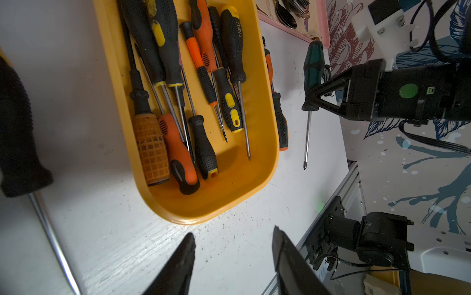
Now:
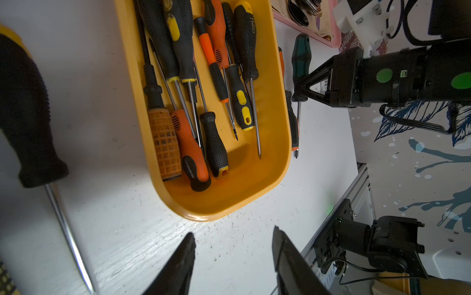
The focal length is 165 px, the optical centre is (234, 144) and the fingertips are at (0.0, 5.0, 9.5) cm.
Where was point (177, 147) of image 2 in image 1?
[165, 151]
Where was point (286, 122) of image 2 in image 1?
[273, 124]
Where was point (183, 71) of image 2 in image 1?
[169, 76]
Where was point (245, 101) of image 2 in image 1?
[233, 103]
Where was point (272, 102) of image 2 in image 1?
[260, 104]
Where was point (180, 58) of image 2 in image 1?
[166, 63]
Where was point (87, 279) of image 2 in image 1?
[75, 286]
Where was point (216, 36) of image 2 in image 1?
[204, 40]
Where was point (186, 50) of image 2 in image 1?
[172, 55]
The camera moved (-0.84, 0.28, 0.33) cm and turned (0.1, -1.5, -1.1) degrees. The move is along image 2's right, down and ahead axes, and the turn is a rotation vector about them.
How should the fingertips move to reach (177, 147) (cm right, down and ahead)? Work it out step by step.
In image 1: (165, 151)
Lens distortion: small
Without the rotation = (165, 151) rotated by (-0.1, 1.5, 1.1) degrees = (170, 150)
Disparity in x = 170 - 177 = -7 px, too small to triangulate
Estimated depth ~ 15.9 cm
Right of the camera = (x - centre x) * depth / focal length = (177 - 234) * 15.9 / 165 = -5.5 cm
Down from the camera = (y - centre y) * depth / focal length = (147 - 144) * 15.9 / 165 = 0.3 cm
Offset = (right, down, depth) - fingertips = (-5.5, 0.3, 15.9) - (0.0, 5.0, 9.5) = (-5.5, -4.7, 6.4) cm
Would closing now pinch that exact spot? no
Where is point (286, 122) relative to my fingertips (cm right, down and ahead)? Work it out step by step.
In image 1: (273, 124)
Lens distortion: small
Without the rotation = (273, 124) rotated by (-0.1, 1.5, 1.1) degrees = (278, 125)
Disparity in x = 278 - 286 = -8 px, too small to triangulate
Estimated depth ~ 19.8 cm
Right of the camera = (x - centre x) * depth / focal length = (286 - 234) * 19.8 / 165 = 6.2 cm
Down from the camera = (y - centre y) * depth / focal length = (122 - 144) * 19.8 / 165 = -2.6 cm
Offset = (right, down, depth) - fingertips = (6.2, -2.6, 19.8) - (0.0, 5.0, 9.5) = (6.2, -7.6, 10.3) cm
Would closing now pinch that exact spot? no
